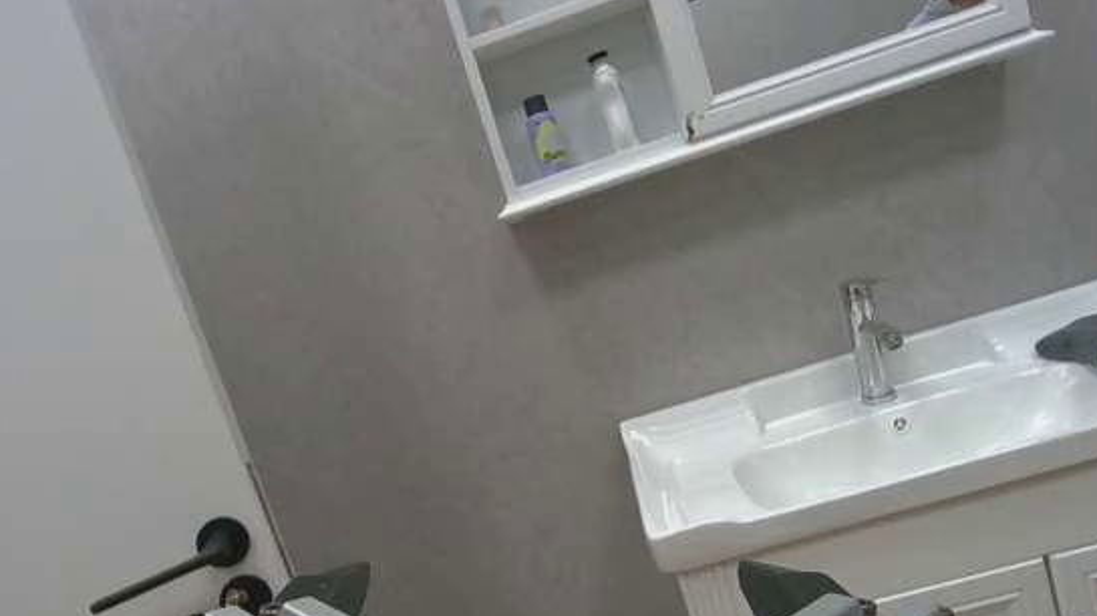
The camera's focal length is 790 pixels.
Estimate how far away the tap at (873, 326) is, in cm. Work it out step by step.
Physical size ~ 14.2 cm
Edges: (865, 280), (888, 400)
Size in the image = sqrt((888 - 865)**2 + (400 - 280)**2) = 122 px
Distance from the camera = focal length * physical size / size in the image = 790 * 14.2 / 122 = 92.0 cm
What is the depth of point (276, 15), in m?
0.88
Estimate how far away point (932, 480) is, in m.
0.77
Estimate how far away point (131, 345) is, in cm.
58.0
